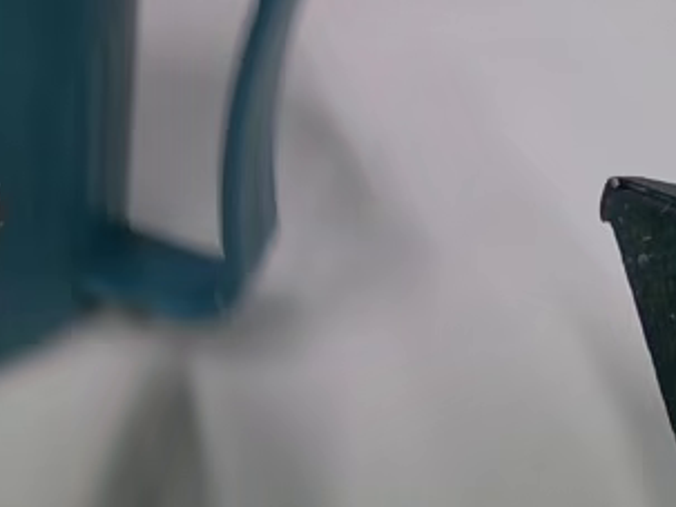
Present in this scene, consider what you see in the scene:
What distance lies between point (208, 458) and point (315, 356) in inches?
1.14

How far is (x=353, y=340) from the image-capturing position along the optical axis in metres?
0.166

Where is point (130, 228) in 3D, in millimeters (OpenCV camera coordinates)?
(-37, -4, 153)

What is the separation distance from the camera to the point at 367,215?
0.193 m

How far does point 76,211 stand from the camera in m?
0.135

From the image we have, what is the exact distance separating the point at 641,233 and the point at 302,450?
0.226 feet

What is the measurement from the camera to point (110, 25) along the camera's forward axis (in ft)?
0.412

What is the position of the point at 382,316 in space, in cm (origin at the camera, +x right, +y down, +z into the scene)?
(0.8, 1.1, 17.2)

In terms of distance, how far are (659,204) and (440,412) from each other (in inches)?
2.77

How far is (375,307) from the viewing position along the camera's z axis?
0.567ft

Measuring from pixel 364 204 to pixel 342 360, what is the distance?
45 mm

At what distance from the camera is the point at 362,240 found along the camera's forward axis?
0.187 meters

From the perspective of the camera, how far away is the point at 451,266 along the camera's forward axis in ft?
0.606

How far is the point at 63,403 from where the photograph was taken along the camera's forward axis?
0.472 feet

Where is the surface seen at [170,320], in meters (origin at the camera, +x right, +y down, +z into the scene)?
(-0.031, 0.012, 0.161)

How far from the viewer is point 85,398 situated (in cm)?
14.6
